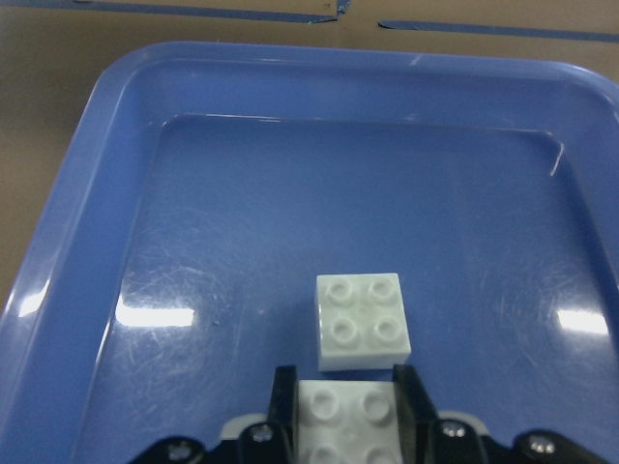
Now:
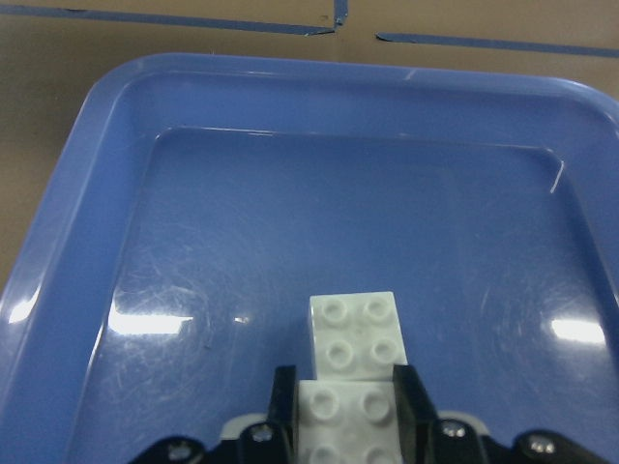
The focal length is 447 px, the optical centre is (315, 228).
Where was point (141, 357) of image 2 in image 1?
[151, 333]
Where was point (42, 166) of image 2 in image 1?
[52, 153]
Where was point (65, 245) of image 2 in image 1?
[77, 225]
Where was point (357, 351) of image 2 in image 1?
[361, 328]
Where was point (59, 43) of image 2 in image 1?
[67, 33]
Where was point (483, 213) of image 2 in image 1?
[483, 195]
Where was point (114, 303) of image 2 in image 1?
[124, 283]
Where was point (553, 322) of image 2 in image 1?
[552, 299]
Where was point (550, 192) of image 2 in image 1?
[550, 175]
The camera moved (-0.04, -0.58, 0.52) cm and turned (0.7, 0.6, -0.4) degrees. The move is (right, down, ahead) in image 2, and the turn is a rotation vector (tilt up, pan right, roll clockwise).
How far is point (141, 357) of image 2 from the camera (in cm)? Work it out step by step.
Match in image 1: (151, 333)
Lens distortion: small
Without the rotation = (151, 333) rotated by (-0.7, -0.6, 0.4) degrees = (144, 338)
Shift in y = 338 − 357 = -19 px
Pixels from centre = 338 − 228 = 110 px
Depth = (focal length × move down − pixels from centre × move ahead) ÷ shift = (447 × (-0.58) − 110 × 0.52) ÷ (-19) = (-259.26 − 57.2) ÷ (-19) = -316.46 ÷ (-19) = 16.7 cm
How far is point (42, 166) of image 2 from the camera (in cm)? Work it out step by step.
Match in image 1: (52, 153)
Lens distortion: small
Without the rotation = (52, 153) rotated by (-0.7, -0.6, 0.4) degrees = (47, 156)
Shift in y = 156 − 166 = -10 px
Pixels from centre = 156 − 228 = -72 px
Depth = (focal length × move down − pixels from centre × move ahead) ÷ shift = (447 × (-0.58) − (-72) × 0.52) ÷ (-10) = (-259.26 − (-37.44)) ÷ (-10) = -221.82 ÷ (-10) = 22.2 cm
